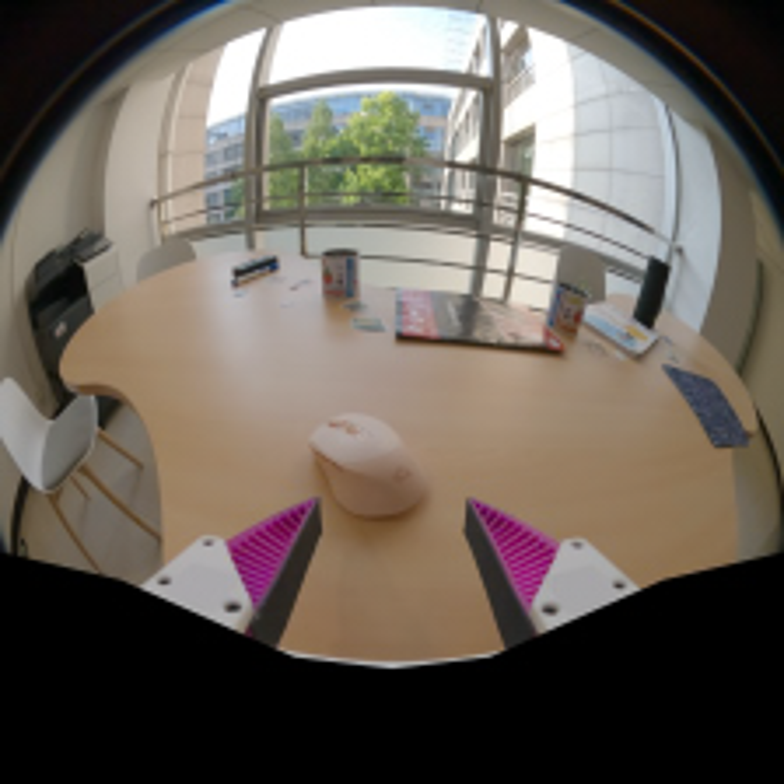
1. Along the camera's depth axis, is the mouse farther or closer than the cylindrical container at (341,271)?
Closer.
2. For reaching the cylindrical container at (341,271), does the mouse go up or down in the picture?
Up.
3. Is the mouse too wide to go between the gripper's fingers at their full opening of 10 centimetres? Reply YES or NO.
NO.
